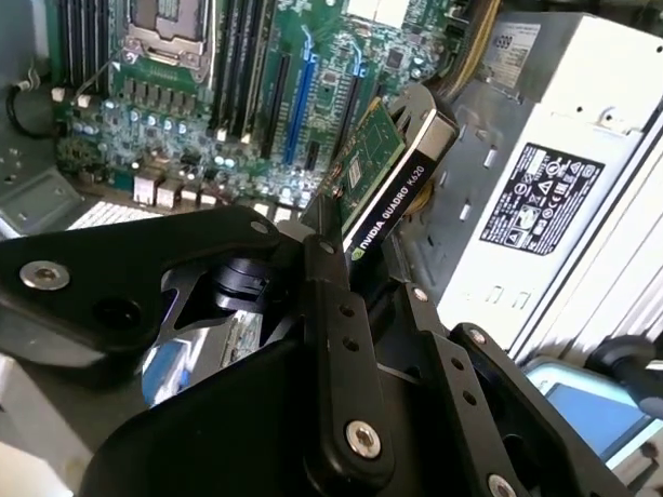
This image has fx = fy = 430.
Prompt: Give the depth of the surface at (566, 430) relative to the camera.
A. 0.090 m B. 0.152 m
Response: A

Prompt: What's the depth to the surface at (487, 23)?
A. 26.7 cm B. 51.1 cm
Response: A

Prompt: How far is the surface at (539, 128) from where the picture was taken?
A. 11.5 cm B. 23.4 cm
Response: B

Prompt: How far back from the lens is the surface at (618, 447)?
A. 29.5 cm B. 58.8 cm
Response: B

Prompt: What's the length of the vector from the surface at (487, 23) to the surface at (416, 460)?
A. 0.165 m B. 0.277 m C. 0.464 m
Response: B

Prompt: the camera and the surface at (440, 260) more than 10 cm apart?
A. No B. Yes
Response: B

